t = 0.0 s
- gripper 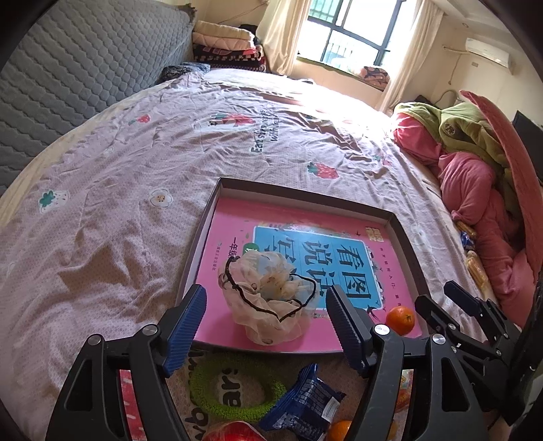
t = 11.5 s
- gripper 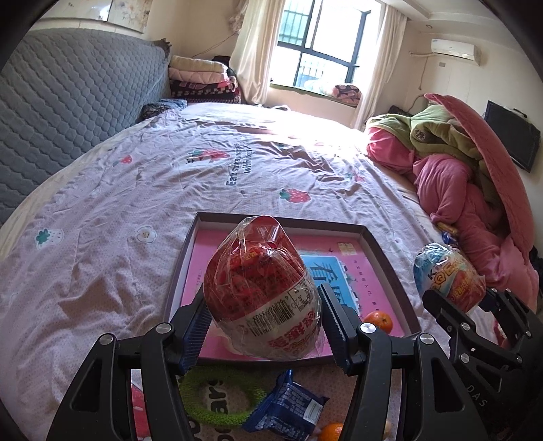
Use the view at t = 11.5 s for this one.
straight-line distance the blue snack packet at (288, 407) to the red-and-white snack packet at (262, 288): 126 mm
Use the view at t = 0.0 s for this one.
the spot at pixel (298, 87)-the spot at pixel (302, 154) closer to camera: the spot at pixel (302, 154)
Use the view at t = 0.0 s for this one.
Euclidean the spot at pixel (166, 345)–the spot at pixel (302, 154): 443 mm
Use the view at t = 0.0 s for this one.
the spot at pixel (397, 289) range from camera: 248 mm
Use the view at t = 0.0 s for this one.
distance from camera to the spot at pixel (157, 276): 204 mm
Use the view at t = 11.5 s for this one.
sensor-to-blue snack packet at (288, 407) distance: 124 mm
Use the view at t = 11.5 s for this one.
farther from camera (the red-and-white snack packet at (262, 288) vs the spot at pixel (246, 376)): the spot at pixel (246, 376)
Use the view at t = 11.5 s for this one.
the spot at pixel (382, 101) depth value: 2285 mm
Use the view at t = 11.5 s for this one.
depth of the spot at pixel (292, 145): 699 mm
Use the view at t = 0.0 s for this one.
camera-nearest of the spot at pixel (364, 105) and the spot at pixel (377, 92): the spot at pixel (364, 105)
